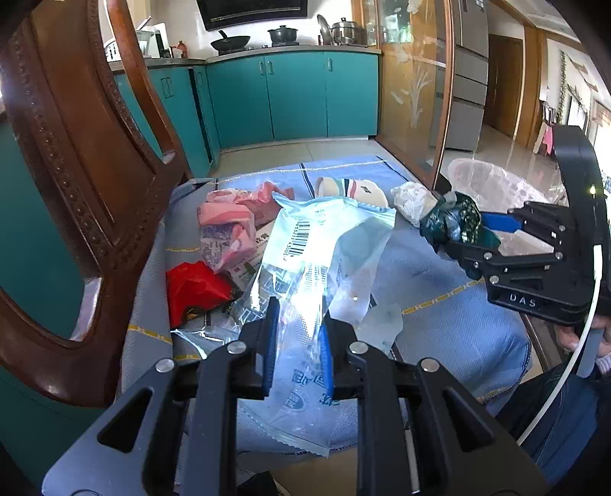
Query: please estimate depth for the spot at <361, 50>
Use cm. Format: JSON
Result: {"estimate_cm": 120.6}
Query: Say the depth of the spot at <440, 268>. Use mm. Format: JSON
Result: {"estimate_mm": 227}
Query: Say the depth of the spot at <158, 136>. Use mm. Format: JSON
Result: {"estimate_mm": 308}
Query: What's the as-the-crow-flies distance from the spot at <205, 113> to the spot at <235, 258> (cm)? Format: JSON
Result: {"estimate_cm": 144.3}
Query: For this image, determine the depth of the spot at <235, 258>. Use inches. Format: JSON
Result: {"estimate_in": 7.9}
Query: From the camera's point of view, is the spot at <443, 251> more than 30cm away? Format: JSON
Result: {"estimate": false}
